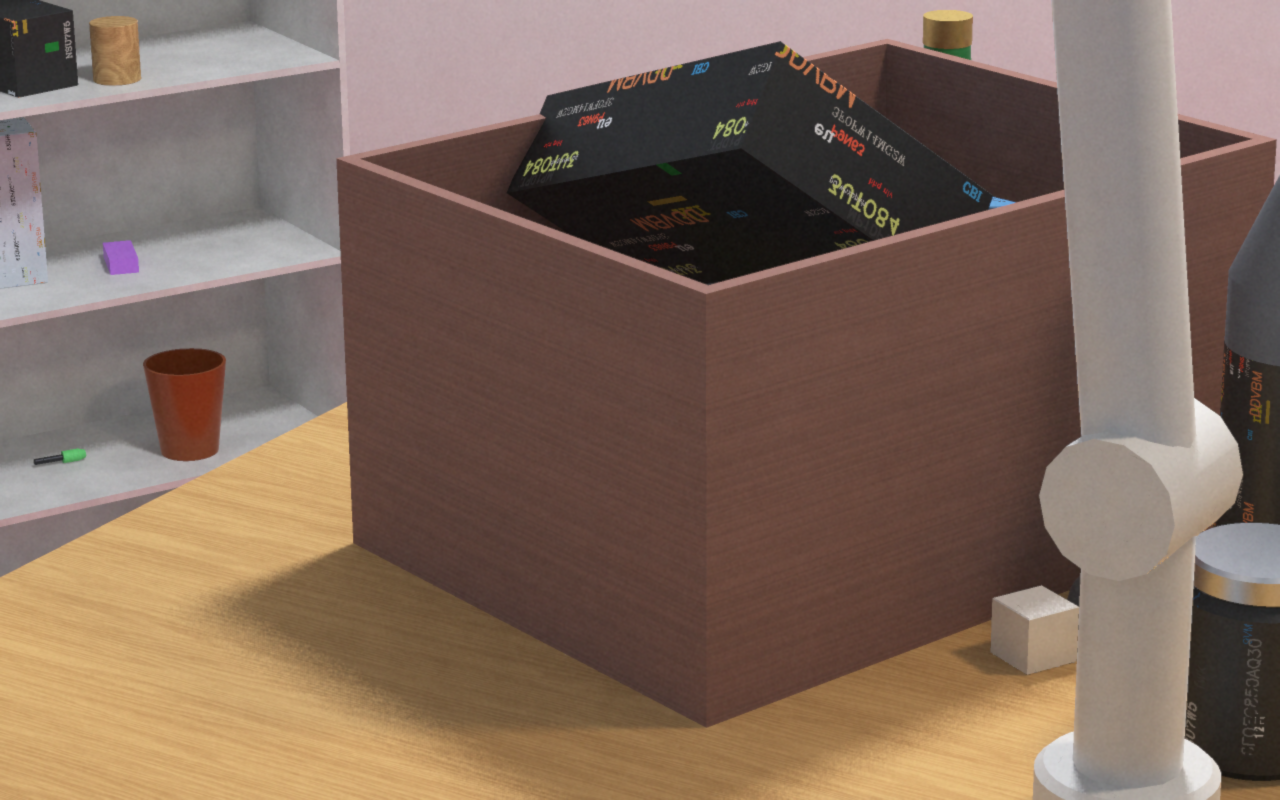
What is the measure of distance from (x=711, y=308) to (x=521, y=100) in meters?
2.912

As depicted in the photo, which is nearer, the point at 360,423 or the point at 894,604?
the point at 894,604

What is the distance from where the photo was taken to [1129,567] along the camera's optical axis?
1.315m

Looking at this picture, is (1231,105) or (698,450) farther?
(1231,105)

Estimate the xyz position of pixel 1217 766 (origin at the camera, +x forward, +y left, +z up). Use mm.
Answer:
(1389, -257, -163)

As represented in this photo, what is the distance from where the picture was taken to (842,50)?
185.2cm

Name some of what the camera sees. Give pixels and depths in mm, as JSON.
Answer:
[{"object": "cube", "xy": [1034, 630], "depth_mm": 1545}]

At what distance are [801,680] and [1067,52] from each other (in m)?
0.394

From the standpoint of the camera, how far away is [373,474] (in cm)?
168.5

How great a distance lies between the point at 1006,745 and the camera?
1.480 m

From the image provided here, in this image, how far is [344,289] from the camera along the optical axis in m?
1.665

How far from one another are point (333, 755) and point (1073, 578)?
41.9cm

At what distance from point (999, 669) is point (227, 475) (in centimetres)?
50.0

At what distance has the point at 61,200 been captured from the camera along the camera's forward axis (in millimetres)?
3206

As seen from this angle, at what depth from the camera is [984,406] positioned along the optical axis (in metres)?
1.567

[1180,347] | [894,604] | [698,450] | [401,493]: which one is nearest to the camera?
[1180,347]

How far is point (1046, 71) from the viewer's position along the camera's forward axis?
162.63 inches

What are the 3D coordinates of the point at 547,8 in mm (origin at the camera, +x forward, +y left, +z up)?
(4256, 126, 535)
